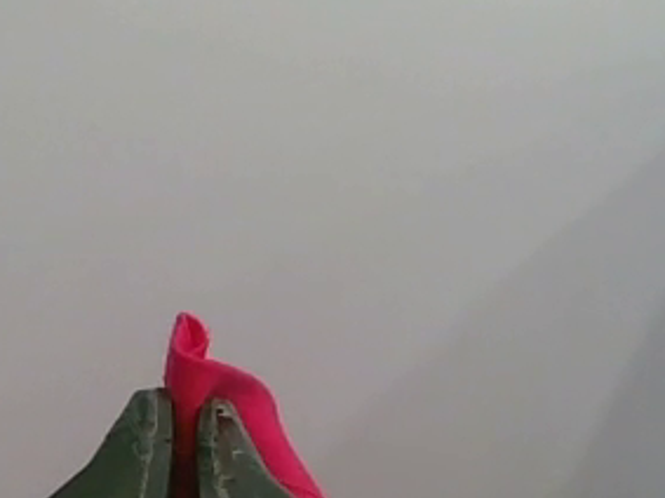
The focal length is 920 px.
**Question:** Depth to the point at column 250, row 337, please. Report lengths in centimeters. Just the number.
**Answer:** 64.0

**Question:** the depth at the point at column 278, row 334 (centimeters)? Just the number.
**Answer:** 65.5

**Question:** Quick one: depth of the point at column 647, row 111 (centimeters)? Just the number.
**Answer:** 83.9

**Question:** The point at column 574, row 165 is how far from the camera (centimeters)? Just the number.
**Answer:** 80.0

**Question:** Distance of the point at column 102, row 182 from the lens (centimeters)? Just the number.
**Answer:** 54.7

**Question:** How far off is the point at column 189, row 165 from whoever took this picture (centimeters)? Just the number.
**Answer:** 58.1

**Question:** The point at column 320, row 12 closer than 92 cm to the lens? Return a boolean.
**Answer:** True

